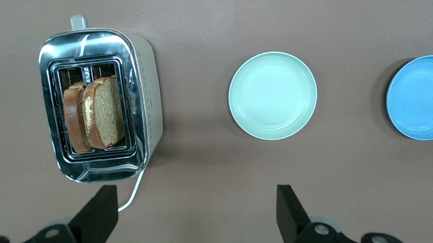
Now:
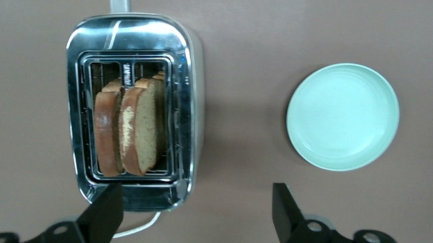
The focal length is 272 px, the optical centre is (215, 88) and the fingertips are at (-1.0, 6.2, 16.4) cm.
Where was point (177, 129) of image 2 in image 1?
[130, 112]
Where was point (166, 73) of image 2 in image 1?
[117, 71]
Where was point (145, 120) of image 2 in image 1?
[104, 107]
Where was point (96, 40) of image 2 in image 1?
[60, 52]
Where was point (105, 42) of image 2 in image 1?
[68, 52]
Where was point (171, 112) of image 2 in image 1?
[124, 100]
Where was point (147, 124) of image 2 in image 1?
[106, 110]
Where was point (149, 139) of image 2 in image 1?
[109, 121]
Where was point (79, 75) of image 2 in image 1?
[51, 79]
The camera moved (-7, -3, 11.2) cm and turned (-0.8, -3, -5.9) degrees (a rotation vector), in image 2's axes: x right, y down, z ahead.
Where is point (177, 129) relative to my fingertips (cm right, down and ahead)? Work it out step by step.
In image 1: (130, 112)
Lens distortion: small
Without the rotation = (130, 112) rotated by (0.8, 3, 5.9) degrees = (144, 100)
Parallax in x = 144 - 177 = -33 px
Pixels from centre = 144 - 215 = -71 px
Depth = (focal length × move right - pixels from centre × move ahead) / parallax = (272 × (-7) - (-71) × 11.2) / (-33) = (-1904 - (-795.2)) / (-33) = -1108.8 / (-33) = 33.6 cm
Right of the camera = (x - centre x) × depth / focal length = (177 - 215) × 33.6 / 272 = -4.7 cm
Down from the camera = (y - centre y) × depth / focal length = (129 - 88) × 33.6 / 272 = 5.1 cm
From the fingertips = (right, down, depth) - fingertips = (-4.7, 5.1, 33.6) - (-1.0, 6.2, 16.4) = (-3.7, -1.1, 17.2) cm
Would closing now pinch that exact spot? no
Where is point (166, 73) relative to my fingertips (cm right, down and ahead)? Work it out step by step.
In image 1: (117, 71)
Lens distortion: small
Without the rotation = (117, 71) rotated by (0.8, 3, 5.9) degrees = (135, 58)
Parallax in x = 135 - 166 = -31 px
Pixels from centre = 135 - 215 = -80 px
Depth = (focal length × move right - pixels from centre × move ahead) / parallax = (272 × (-7) - (-80) × 11.2) / (-31) = (-1904 - (-896)) / (-31) = -1008 / (-31) = 32.5 cm
Right of the camera = (x - centre x) × depth / focal length = (166 - 215) × 32.5 / 272 = -5.9 cm
Down from the camera = (y - centre y) × depth / focal length = (73 - 88) × 32.5 / 272 = -1.8 cm
From the fingertips = (right, down, depth) - fingertips = (-5.9, -1.8, 32.5) - (-1.0, 6.2, 16.4) = (-4.9, -8.0, 16.1) cm
Would closing now pinch that exact spot? no
